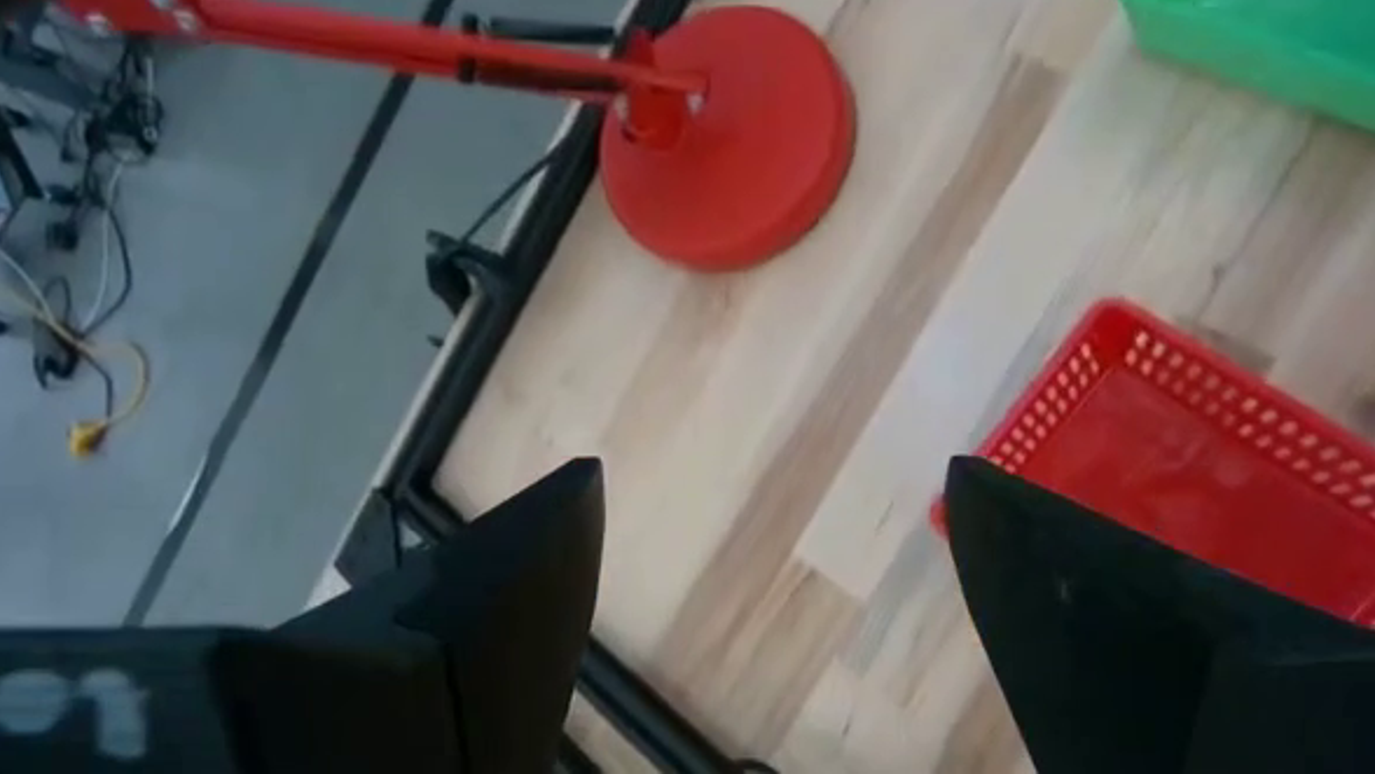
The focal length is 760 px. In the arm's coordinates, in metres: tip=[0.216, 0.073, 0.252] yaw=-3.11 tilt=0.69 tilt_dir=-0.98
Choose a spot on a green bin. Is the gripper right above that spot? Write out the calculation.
Green bin: pixel (1306, 12)
Where the gripper would land: (967, 520)
Offset right in the image: about 0.156 m
Offset up in the image: about 0.212 m
Image right, in the arm's axes = (cos(yaw), sin(yaw)) = (cos(-3.11), sin(-3.11)) = (-1.000, -0.032)
Image up, in the arm's axes = (-sin(yaw), cos(yaw)) = (0.032, -1.000)
Move = offset right * image right + offset up * image up = 0.156 * (-1.000, -0.032) + 0.212 * (0.032, -1.000) = (-0.149, -0.217) m
New position = tip + move = (0.216, 0.073) + (-0.149, -0.217) = (0.067, -0.144) m
Distance to move = sqrt((-0.149)^2 + (-0.217)^2) = 0.263 m
Lined up (within 0.02 m)? 0.263 >= 0.02, so no
